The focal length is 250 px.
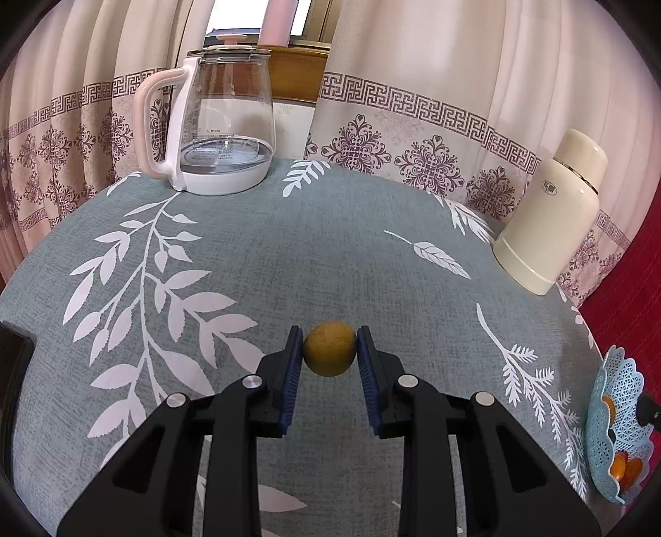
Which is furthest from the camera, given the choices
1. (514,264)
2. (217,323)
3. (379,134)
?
(379,134)

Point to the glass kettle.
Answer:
(223, 124)

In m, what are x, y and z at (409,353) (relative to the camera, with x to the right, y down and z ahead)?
(0.060, 0.061, 0.173)

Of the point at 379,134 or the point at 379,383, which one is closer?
the point at 379,383

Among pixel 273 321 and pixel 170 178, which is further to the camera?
pixel 170 178

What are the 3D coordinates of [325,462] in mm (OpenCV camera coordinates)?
(-1, 103, 108)

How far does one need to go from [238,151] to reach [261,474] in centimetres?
32.1

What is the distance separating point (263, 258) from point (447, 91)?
1.454 feet

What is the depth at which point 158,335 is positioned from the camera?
0.138m

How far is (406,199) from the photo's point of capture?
1.240ft

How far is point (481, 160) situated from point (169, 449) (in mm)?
603

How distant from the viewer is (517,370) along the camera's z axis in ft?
0.560

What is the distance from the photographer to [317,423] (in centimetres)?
12.5

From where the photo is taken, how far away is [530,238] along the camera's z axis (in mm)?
269

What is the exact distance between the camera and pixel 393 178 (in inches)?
18.86

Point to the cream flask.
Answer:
[550,215]

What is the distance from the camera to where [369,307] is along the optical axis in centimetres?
19.8

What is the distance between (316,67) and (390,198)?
29.9 centimetres

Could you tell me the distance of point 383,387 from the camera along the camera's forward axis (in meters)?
0.078
